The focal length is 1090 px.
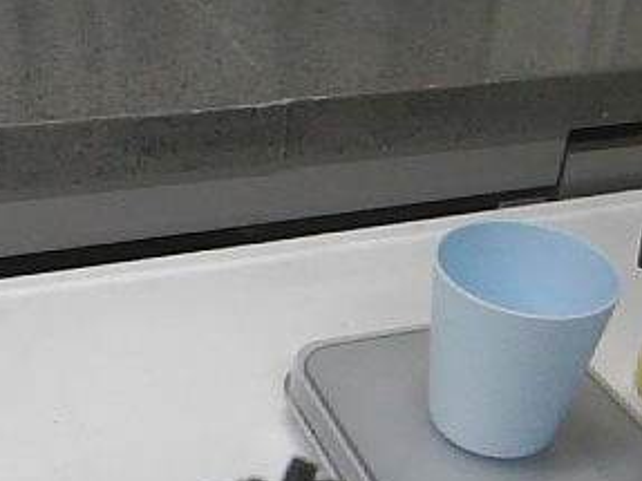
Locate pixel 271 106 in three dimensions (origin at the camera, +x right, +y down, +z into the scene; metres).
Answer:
(-0.028, -0.077, 0.632)

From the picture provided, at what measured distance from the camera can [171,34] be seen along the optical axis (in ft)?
2.352

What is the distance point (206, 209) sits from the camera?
2.180 feet

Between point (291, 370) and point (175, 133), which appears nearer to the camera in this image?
point (291, 370)

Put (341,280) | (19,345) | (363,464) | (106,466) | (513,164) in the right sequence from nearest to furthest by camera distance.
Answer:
1. (363,464)
2. (106,466)
3. (19,345)
4. (341,280)
5. (513,164)

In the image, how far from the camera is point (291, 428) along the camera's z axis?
53.3cm

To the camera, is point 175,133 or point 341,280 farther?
point 341,280

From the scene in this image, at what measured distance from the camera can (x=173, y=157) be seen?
0.622 m

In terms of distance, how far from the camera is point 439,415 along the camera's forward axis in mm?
478

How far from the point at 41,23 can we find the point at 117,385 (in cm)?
28.1

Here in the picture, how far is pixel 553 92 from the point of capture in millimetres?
718

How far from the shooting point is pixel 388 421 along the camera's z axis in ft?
1.604

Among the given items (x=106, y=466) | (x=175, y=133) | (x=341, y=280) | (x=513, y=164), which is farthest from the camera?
(x=513, y=164)

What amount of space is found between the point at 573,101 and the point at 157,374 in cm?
34.0

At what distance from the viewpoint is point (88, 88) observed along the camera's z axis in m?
0.627

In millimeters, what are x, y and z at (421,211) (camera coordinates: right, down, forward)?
(67, -19, 743)

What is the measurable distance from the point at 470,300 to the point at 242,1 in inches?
16.72

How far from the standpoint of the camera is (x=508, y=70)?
71.2 cm

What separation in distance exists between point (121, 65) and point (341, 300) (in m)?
0.193

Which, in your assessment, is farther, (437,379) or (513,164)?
(513,164)

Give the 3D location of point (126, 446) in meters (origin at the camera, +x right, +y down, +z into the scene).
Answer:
(-0.092, 0.097, 0.510)

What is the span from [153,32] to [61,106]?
0.132m

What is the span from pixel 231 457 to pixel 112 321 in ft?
0.415
